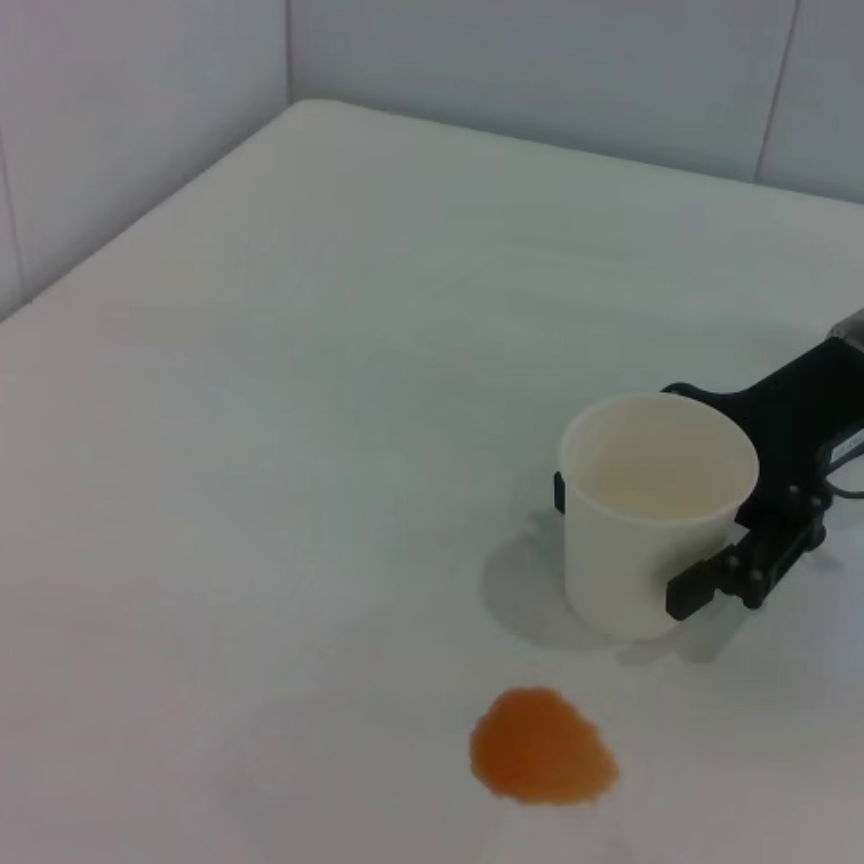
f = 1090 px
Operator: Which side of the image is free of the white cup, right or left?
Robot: left
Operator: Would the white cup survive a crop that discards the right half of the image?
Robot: no
